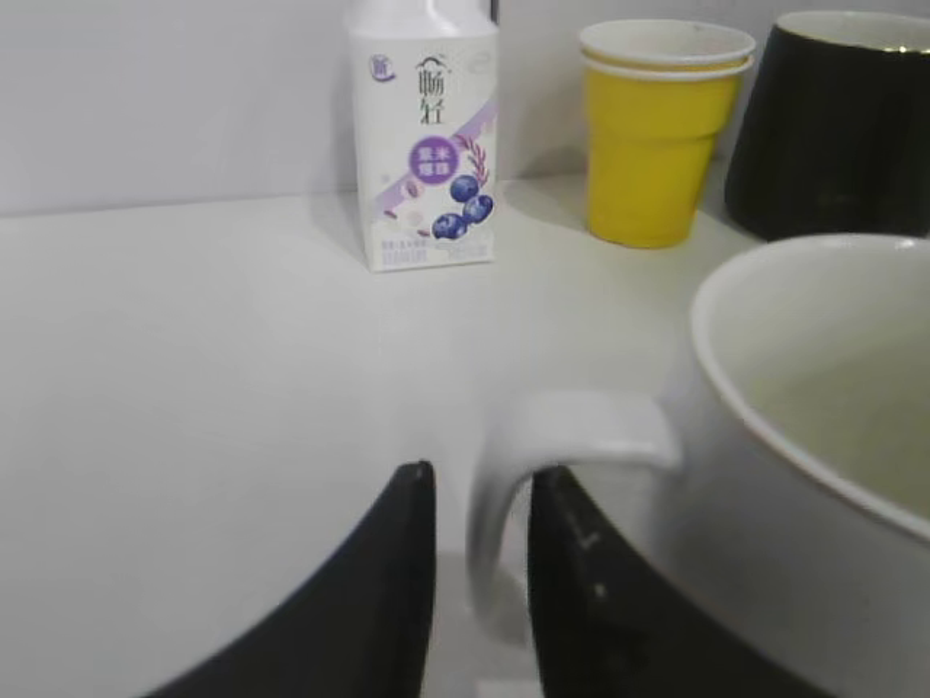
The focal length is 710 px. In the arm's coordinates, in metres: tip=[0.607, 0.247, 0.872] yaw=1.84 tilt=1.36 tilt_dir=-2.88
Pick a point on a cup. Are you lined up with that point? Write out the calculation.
Cup: pixel (831, 156)
Spot straight below the gripper: (470, 694)
Gap right in the picture ≈ 0.147 m
Gap up in the picture ≈ 0.207 m
Picture right, in the arm's axes = (cos(yaw), sin(yaw)) = (cos(1.84), sin(1.84)) = (-0.266, 0.964)
Picture up, in the arm's axes = (-sin(yaw), cos(yaw)) = (-0.964, -0.266)
Move = gap right * picture right + gap up * picture up = 0.147 * (-0.266, 0.964) + 0.207 * (-0.964, -0.266) = (-0.239, 0.087) m
Goal = tip + move = (0.607, 0.247) + (-0.239, 0.087) = (0.368, 0.334) m
Distance to move = sqrt((-0.239)^2 + 0.087^2) = 0.254 m
Lined up (within 0.02 m)? 0.254 >= 0.02, so no
